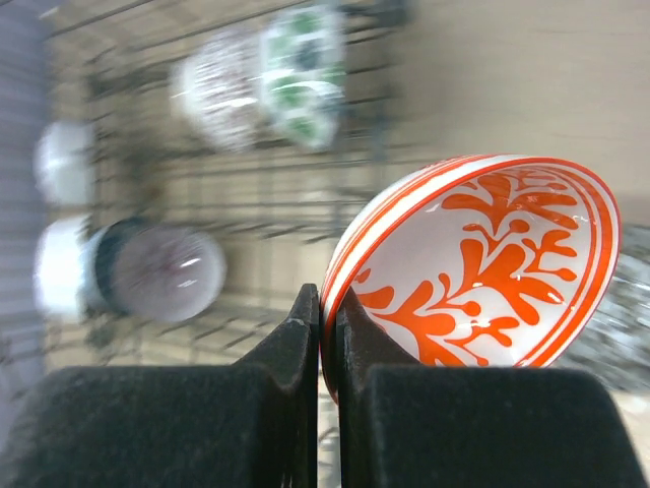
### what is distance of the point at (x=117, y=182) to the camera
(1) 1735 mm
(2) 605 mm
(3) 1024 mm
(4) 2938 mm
(2) 605 mm

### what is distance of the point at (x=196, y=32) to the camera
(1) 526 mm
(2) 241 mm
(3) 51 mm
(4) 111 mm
(1) 526 mm

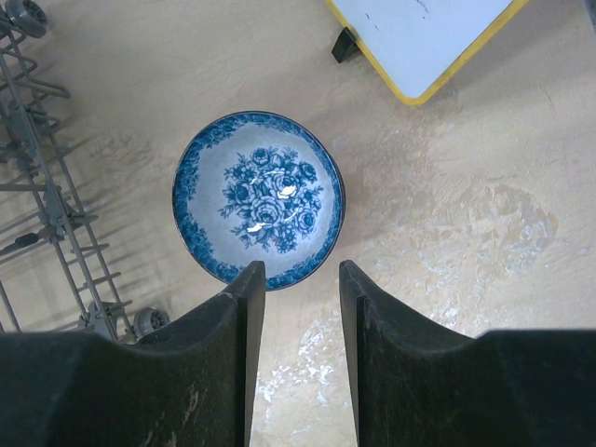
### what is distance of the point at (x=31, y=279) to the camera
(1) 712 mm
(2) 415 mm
(2) 415 mm

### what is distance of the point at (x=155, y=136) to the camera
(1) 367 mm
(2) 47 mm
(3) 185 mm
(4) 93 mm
(1) 367 mm

